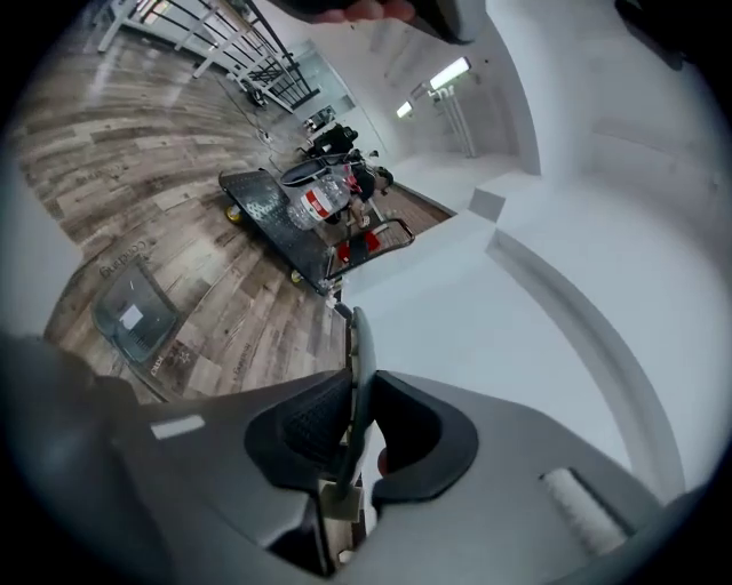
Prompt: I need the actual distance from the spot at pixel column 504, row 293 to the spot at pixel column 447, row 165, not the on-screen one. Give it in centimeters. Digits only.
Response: 1569.3

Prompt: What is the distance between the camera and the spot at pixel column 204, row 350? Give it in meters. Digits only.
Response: 2.161

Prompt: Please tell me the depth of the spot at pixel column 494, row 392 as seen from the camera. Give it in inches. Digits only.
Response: 131.3

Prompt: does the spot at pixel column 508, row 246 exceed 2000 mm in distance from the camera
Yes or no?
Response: Yes.

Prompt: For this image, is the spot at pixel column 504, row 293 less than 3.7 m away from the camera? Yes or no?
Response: No.

